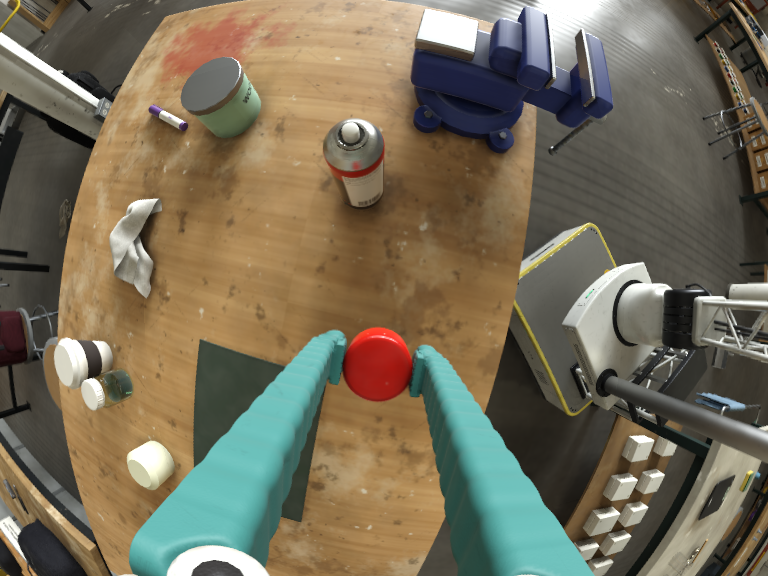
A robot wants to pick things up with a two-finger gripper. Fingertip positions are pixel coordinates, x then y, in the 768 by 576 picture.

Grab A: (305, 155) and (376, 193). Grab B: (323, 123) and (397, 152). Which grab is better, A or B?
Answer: B

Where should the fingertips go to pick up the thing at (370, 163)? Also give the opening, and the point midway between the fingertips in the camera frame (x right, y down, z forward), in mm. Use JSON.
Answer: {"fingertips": [[313, 156], [393, 140]], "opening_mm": 82, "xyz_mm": [-30, -141, 284]}

